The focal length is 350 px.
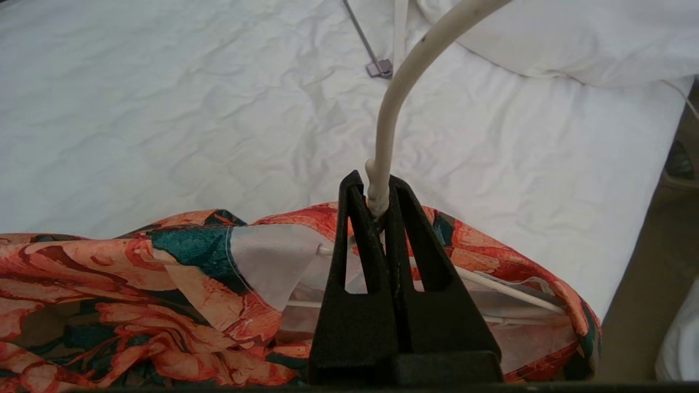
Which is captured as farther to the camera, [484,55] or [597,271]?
[484,55]

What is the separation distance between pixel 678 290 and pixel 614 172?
89.5cm

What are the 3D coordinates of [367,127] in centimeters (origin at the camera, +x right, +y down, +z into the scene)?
(3.1, -12.8, 64.7)

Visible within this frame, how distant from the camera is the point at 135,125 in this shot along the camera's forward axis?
563 mm

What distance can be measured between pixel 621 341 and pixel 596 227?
73.6 cm

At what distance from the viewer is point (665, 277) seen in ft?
4.081

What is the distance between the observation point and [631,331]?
43.98 inches

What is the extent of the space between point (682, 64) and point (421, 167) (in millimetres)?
589

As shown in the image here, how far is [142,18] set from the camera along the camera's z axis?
667 millimetres

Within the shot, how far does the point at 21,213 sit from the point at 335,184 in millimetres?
437

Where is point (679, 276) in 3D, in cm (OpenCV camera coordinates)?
(118.3, 28.4, 125.6)

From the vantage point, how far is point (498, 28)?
0.716 meters

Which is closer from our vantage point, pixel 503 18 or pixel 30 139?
pixel 30 139

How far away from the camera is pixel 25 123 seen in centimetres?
52.4

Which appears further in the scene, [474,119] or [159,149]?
[474,119]

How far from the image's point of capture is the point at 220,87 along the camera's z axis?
634 millimetres

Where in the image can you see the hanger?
(382, 163)

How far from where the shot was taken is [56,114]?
542 mm
